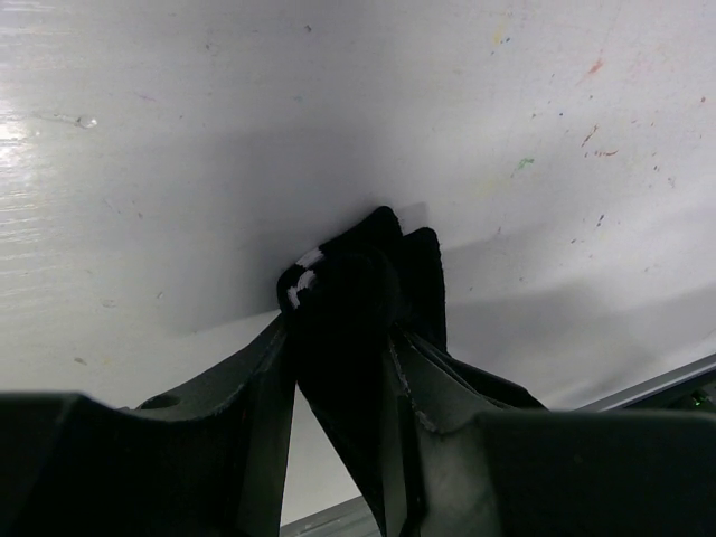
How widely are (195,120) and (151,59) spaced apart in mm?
16

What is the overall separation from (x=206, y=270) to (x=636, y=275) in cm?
24.1

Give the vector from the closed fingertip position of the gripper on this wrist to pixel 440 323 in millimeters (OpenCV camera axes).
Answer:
(39, 3, 23)

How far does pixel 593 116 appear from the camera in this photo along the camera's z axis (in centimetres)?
16.6

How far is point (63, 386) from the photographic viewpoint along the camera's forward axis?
0.142 meters

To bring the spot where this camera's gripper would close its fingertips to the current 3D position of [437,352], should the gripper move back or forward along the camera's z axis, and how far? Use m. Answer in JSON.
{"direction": "back", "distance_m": 0.026}

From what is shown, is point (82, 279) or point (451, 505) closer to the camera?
point (451, 505)

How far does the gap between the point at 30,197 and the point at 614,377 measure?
0.376 meters

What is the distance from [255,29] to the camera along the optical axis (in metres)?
0.105

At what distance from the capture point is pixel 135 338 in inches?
5.62

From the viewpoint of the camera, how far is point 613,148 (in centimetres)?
18.2

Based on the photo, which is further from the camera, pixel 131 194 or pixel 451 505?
pixel 131 194

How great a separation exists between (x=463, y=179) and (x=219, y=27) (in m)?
0.094

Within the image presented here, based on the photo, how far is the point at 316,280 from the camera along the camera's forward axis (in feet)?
0.469

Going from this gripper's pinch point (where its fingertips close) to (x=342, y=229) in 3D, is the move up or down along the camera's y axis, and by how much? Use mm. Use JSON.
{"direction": "up", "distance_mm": 32}

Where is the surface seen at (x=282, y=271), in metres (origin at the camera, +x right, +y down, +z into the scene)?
(-0.025, 0.000, 0.150)

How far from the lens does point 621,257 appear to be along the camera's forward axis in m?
0.236

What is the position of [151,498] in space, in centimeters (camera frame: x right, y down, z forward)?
(-2.5, 2.8, 5.3)

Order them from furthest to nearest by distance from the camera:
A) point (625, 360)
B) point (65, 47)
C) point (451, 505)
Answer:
point (625, 360), point (65, 47), point (451, 505)

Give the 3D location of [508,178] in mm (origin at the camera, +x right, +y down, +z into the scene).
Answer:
(58, -36, 168)

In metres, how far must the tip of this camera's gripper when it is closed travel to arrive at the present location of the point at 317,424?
0.086

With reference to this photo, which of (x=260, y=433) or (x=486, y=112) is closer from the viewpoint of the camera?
(x=260, y=433)

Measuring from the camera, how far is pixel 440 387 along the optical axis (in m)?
0.086

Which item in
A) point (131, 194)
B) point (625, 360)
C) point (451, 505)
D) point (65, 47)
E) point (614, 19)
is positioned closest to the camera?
point (451, 505)

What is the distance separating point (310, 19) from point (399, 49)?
2.7cm

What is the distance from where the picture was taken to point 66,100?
9.8 cm

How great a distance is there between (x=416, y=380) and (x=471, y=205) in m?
0.098
